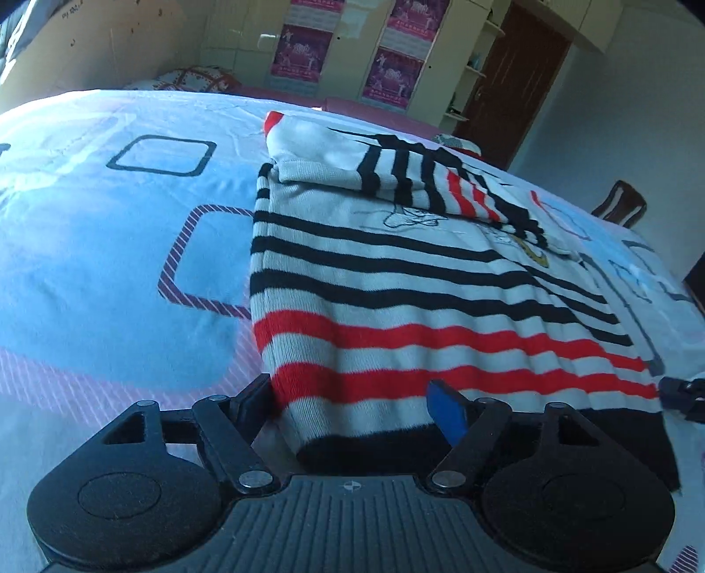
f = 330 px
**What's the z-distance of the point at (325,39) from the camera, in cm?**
191.2

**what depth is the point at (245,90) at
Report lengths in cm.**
162.3

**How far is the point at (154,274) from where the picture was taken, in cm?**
14.1

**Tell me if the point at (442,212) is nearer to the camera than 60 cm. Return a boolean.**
true

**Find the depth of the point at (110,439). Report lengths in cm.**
6.3

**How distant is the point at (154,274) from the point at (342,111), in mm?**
1705

